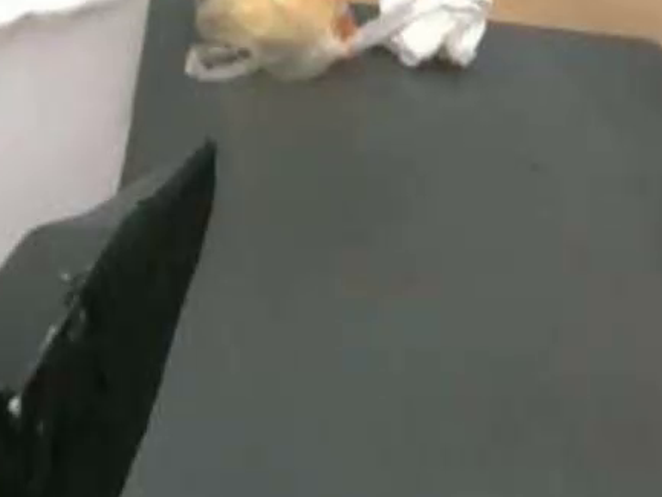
<question>Depth reading at the spot at pixel [658, 89] in m?</question>
<answer>Approx. 0.541 m</answer>
<question>Depth reading at the spot at pixel [477, 298] in m?</question>
<answer>Approx. 0.323 m</answer>
<question>Depth reading at the spot at pixel [630, 413] in m?</question>
<answer>Approx. 0.283 m</answer>
<question>Depth reading at the spot at pixel [428, 28] in m?</question>
<answer>Approx. 0.474 m</answer>
<question>Depth reading at the spot at pixel [418, 167] in m?</question>
<answer>Approx. 0.397 m</answer>
<question>Depth reading at the spot at pixel [627, 198] in m?</question>
<answer>Approx. 0.409 m</answer>
<question>Could you estimate how far the spot at pixel [66, 354] is from the camera in m?</question>
<answer>Approx. 0.090 m</answer>
